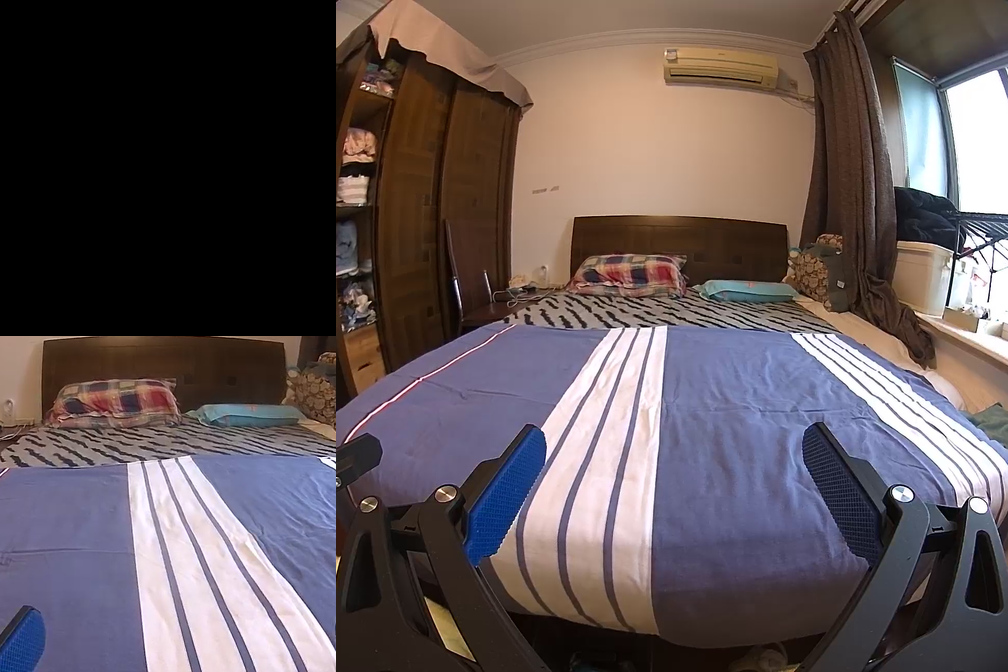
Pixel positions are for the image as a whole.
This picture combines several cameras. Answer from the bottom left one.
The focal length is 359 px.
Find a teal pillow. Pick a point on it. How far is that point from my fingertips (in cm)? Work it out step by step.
Where the fingertips would meet: at (192, 601), depth ≈ 13.1 cm
Teal pillow: at (246, 415), depth ≈ 172.4 cm
Ahead = object depth − fingertip depth = 172.4 − 13.1 = 159.3 cm
Right of the fingertips ≈ 26.3 cm
Down from the fingertips ≈ -49.1 cm
Total distance = √(ahead² + right² + down²) = √(159.3² + 26.3² + (-49.1)²) = 168.8 cm
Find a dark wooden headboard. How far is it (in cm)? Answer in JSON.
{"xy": [163, 360], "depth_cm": 194.9}
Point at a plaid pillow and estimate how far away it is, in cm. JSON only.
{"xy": [113, 403], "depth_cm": 165.3}
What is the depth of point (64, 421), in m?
1.610
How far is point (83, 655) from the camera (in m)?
0.339
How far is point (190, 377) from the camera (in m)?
1.997
